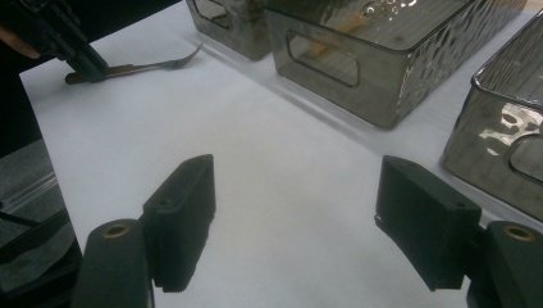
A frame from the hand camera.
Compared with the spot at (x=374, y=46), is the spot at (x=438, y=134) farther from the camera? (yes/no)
yes
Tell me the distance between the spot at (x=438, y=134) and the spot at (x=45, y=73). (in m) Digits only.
0.520
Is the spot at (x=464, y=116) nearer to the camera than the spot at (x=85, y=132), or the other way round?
spot at (x=464, y=116)
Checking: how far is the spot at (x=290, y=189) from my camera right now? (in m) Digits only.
0.219
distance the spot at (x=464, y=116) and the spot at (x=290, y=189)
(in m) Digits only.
0.126
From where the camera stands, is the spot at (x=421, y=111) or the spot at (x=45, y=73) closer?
spot at (x=421, y=111)
